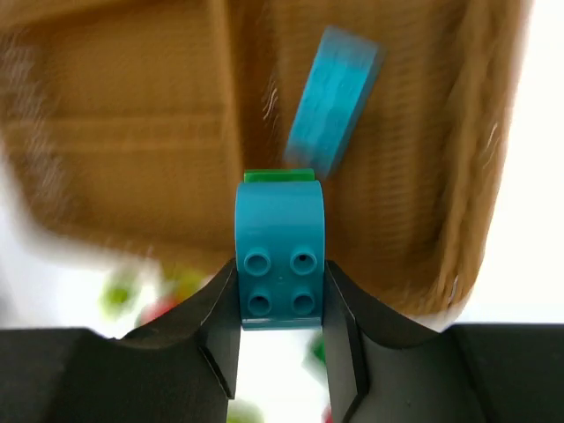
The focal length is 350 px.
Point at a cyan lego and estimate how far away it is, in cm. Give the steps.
Location: (278, 215)
Opposite edges: (278, 182), (282, 328)
Size in the image = √((282 − 278)² + (328 − 182)²) = 146 px
Actual size ≈ 5.5 cm
Distance from the camera = focal length × actual size / size in the image = 350 × 5.5 / 146 = 13.2 cm
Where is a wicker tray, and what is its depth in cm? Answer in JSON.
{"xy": [139, 105], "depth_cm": 29.9}
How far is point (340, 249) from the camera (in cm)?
23.0
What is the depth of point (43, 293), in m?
0.54
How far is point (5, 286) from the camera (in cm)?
61.3
